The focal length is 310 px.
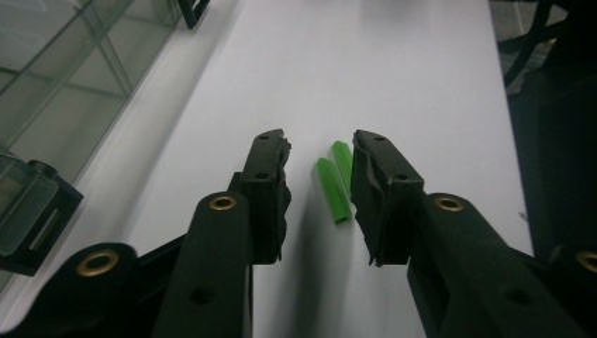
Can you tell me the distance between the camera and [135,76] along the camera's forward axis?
126 millimetres

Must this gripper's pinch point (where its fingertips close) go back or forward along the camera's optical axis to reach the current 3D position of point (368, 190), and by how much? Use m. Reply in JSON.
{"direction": "back", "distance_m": 0.031}

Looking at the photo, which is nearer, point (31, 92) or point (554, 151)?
point (31, 92)

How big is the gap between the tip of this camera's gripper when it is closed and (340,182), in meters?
0.006

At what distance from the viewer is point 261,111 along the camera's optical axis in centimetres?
13.1

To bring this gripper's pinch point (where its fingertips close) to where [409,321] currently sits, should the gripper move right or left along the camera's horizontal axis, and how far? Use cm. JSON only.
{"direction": "right", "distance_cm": 2.5}

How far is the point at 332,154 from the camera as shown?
4.84 inches

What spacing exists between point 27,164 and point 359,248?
0.100 meters

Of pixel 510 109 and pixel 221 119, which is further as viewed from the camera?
pixel 510 109

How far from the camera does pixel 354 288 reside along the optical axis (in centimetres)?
10.0

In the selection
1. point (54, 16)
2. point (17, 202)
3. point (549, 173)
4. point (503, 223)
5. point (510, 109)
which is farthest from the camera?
point (510, 109)

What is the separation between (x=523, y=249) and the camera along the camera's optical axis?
11.3 cm

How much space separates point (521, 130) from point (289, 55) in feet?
0.406

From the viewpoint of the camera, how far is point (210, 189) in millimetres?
111

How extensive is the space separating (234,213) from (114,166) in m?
0.074

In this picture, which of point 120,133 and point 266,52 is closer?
point 120,133

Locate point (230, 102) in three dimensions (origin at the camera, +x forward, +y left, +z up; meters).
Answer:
(0.132, 0.029, 0.029)

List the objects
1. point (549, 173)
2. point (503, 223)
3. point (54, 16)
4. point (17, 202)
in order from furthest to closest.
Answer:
point (549, 173) → point (503, 223) → point (54, 16) → point (17, 202)

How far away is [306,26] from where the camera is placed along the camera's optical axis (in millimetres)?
161

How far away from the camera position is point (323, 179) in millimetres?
115

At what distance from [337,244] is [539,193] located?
0.098 meters

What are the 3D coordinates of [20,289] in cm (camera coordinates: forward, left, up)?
(9.0, 8.2, -3.6)

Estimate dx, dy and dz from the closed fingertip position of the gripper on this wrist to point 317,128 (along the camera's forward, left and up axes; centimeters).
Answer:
(1.7, 0.2, 2.3)

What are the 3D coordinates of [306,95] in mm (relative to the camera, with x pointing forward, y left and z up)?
(138, -4, 33)

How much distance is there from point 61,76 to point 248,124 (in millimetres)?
63

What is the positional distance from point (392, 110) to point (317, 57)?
0.045 metres

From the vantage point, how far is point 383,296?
0.099 metres
